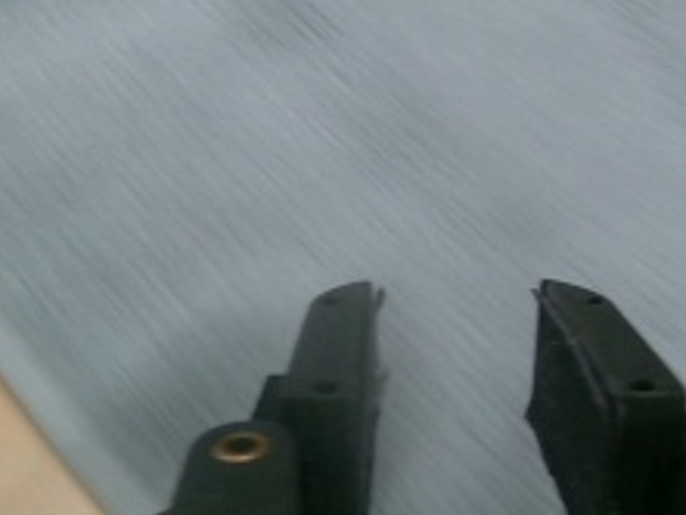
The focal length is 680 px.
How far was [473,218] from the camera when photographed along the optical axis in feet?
0.637

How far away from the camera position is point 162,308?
0.531ft

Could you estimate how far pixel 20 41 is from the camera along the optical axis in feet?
0.677

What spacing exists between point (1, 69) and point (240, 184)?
0.250 feet

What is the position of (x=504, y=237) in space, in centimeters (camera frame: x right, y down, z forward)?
(4.7, -0.6, 19.2)

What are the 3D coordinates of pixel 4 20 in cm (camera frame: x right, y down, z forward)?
(-9.9, -7.0, 20.9)

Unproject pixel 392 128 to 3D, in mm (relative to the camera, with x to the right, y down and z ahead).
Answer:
(16, -39, 210)

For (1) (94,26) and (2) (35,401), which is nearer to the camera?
(2) (35,401)

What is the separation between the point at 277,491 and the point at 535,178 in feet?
0.539

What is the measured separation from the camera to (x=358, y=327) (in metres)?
0.092

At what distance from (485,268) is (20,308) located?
11.5cm

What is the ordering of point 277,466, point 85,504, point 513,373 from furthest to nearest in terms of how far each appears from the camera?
point 513,373 → point 85,504 → point 277,466

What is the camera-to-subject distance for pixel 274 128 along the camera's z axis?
203 millimetres

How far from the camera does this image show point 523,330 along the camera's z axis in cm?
17.4

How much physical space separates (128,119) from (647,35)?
19.2 cm

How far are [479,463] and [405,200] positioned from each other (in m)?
0.080

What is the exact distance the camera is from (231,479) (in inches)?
2.59

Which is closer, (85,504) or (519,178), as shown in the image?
(85,504)

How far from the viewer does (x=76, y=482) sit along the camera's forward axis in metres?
0.120

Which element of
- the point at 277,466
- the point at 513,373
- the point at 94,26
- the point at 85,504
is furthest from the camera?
the point at 94,26

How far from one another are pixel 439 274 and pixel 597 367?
102 millimetres

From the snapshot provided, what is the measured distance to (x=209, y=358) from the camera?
0.152 m

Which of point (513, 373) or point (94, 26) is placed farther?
point (94, 26)
